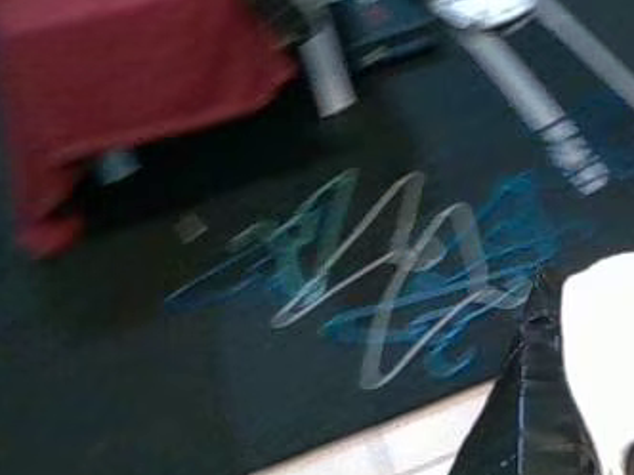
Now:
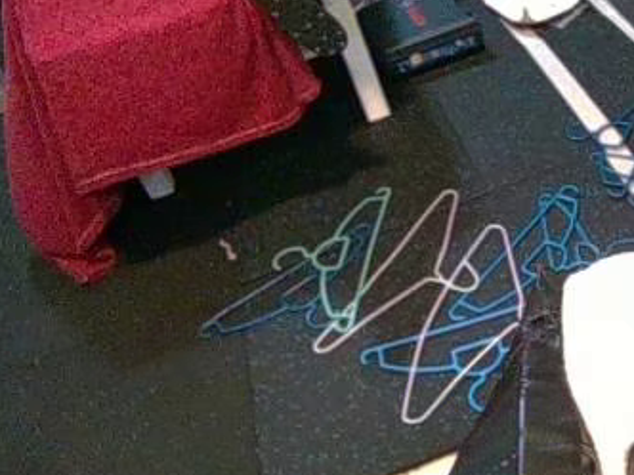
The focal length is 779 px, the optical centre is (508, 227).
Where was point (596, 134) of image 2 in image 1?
[550, 127]
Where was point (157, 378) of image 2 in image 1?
[122, 345]
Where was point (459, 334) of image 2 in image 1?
[421, 306]
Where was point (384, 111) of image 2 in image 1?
[351, 100]
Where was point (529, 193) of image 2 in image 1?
[487, 179]
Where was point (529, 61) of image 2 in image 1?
[484, 61]
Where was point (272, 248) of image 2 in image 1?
[238, 225]
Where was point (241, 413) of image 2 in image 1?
[208, 375]
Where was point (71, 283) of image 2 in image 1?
[30, 257]
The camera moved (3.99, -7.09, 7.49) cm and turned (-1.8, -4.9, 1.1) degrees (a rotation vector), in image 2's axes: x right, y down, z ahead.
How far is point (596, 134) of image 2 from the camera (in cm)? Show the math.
In image 1: (550, 127)
Lens distortion: small
Corrected for the turn = (550, 127) rotated by (1.8, 4.9, -1.1) degrees = (615, 100)
Shift in y = 100 − 134 = -34 px
Pixels from centre = 100 − 227 = -127 px
Depth = (focal length × move down − pixels from centre × move ahead) / shift = (779 × (-7.09) − (-127) × 7.49) / (-34) = (-5523.11 − (-951.23)) / (-34) = -4571.88 / (-34) = 134.5 cm
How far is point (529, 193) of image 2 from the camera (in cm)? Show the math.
In image 1: (487, 179)
Lens distortion: small
Corrected for the turn = (487, 179) rotated by (1.8, 4.9, -1.1) degrees = (553, 154)
Shift in y = 154 − 193 = -39 px
Pixels from centre = 154 − 227 = -73 px
Depth = (focal length × move down − pixels from centre × move ahead) / shift = (779 × (-7.09) − (-73) × 7.49) / (-39) = (-5523.11 − (-546.77)) / (-39) = -4976.34 / (-39) = 127.6 cm
